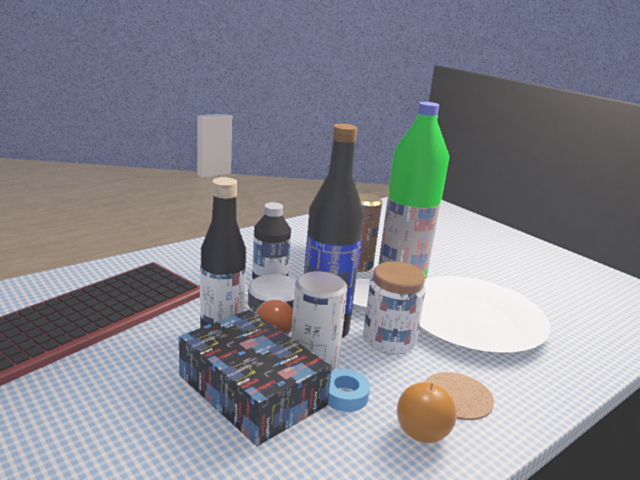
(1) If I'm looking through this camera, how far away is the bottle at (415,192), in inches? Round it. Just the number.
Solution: 36
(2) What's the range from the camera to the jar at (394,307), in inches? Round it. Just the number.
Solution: 30
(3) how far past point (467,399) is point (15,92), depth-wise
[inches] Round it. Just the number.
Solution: 122
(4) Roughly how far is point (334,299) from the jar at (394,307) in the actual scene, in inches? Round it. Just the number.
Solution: 4
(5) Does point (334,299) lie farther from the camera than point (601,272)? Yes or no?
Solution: No.
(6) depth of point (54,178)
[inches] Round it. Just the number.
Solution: 146
